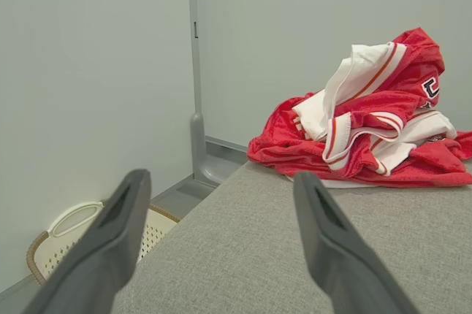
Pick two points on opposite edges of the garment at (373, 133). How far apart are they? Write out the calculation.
Actual span ≈ 14.9 cm
Endpoints: (373, 45), (373, 184)
Span in the image = 184 - 45 = 139 px
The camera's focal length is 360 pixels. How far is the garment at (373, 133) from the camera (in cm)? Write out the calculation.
Distance = focal length · actual span / span in the image = 360 · 14.9 / 139 = 38.6 cm
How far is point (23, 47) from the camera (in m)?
0.526
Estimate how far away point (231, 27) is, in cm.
95.2
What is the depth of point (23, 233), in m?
0.610
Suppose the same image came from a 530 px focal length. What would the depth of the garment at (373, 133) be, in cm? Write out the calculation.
Distance = focal length · actual span / span in the image = 530 · 14.9 / 139 = 56.8 cm
